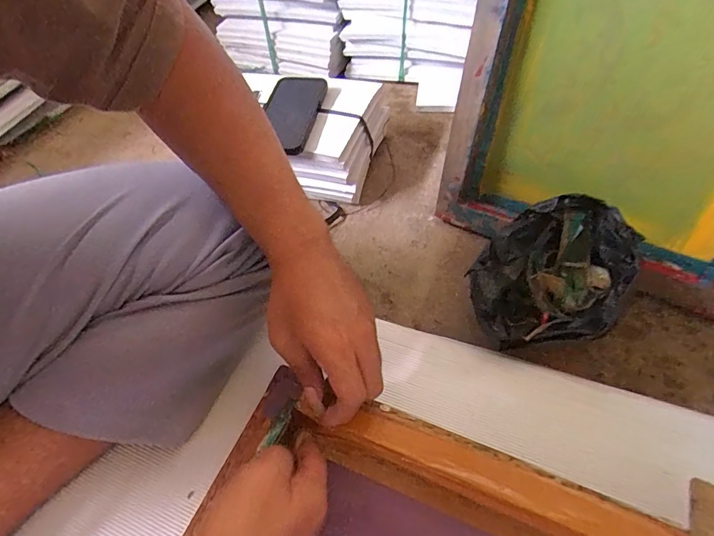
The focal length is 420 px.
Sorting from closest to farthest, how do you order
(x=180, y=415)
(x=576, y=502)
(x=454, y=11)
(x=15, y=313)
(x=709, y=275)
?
(x=576, y=502), (x=15, y=313), (x=180, y=415), (x=709, y=275), (x=454, y=11)

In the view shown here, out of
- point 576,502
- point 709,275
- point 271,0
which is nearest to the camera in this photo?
point 576,502

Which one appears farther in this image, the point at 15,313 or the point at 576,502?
the point at 15,313

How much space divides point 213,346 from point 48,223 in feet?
0.57

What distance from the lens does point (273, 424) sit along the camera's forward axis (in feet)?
1.18

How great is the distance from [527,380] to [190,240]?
1.114 feet

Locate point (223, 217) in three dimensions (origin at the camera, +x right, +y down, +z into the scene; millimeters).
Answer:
(-114, -43, 359)

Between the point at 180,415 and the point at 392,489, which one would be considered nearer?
the point at 392,489

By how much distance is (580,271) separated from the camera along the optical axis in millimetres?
464

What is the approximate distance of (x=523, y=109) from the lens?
18.69 inches

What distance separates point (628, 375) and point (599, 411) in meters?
0.09

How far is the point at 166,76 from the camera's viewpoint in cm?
31.3

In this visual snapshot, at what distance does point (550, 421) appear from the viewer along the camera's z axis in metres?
0.38

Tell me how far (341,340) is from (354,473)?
126 millimetres

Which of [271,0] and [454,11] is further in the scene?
[271,0]

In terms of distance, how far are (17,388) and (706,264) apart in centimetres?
66.7

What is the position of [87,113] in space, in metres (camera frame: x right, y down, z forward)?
(-0.511, -0.293, 0.794)

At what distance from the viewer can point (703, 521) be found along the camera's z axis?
280 millimetres

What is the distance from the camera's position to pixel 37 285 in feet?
1.13

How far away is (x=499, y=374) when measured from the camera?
1.370ft

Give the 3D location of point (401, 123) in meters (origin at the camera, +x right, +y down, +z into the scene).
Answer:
(0.079, -0.257, 0.742)

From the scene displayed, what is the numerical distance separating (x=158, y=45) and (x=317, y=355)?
255mm

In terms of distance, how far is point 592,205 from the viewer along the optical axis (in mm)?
430
